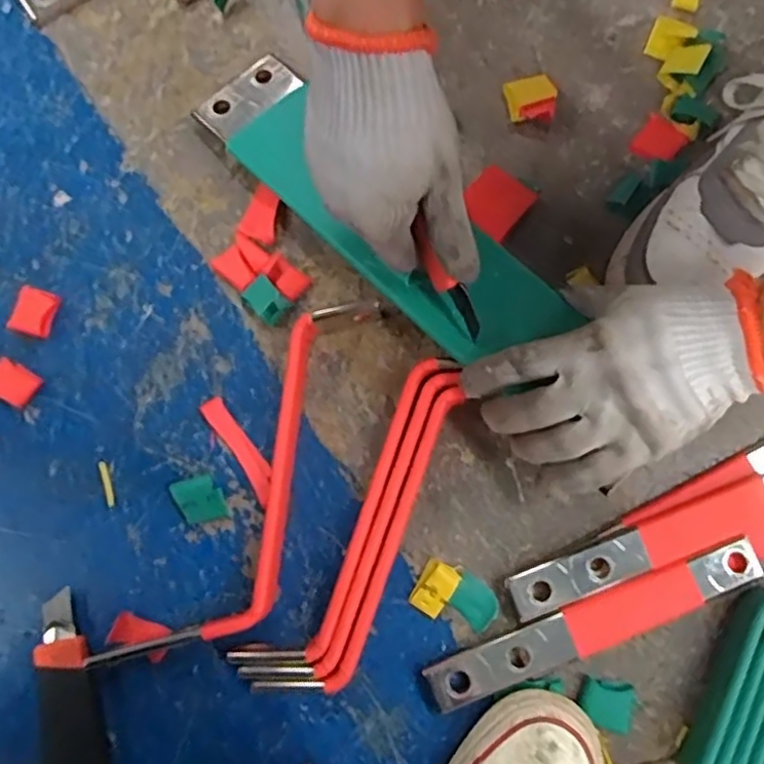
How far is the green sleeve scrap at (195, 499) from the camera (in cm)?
43.5
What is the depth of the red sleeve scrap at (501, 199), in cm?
48.2
